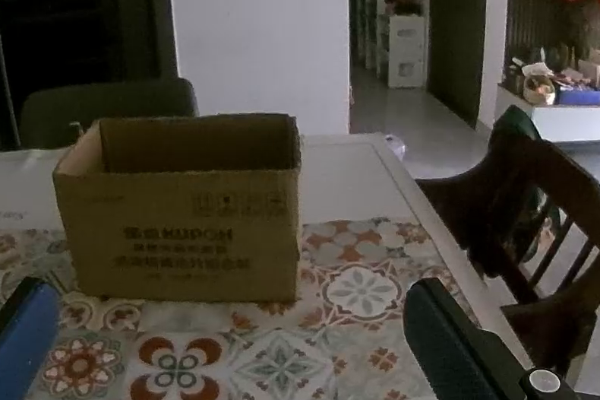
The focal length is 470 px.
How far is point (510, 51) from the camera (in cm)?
225.1
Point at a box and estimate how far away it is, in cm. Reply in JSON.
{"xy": [171, 207], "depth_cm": 41.2}
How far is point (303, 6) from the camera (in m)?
1.498
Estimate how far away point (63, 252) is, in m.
0.554
